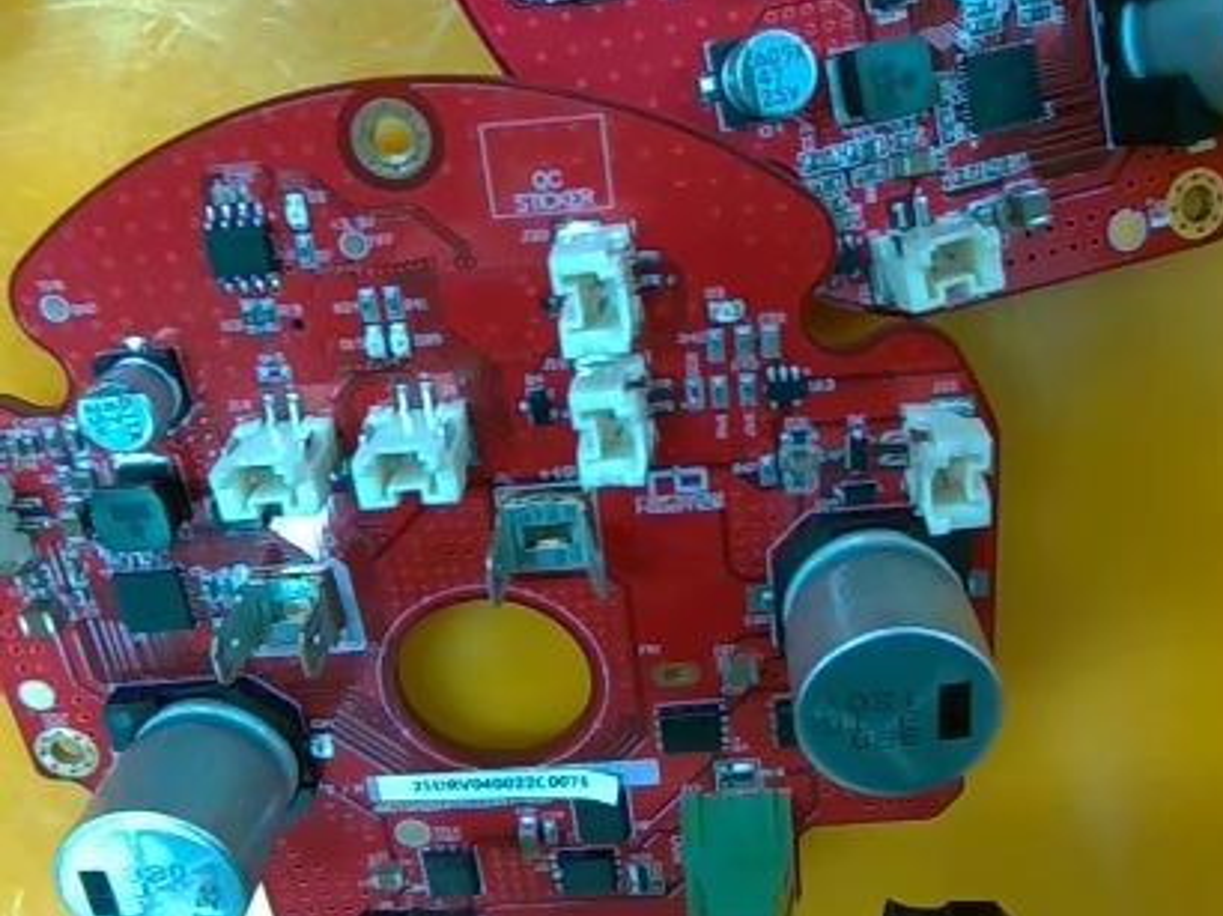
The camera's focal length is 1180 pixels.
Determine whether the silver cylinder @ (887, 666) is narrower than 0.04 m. yes
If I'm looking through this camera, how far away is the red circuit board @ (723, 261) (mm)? 95 mm
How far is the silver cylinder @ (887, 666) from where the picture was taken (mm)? 90 mm
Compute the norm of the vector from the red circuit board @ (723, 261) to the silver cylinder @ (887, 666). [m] 0.034 m
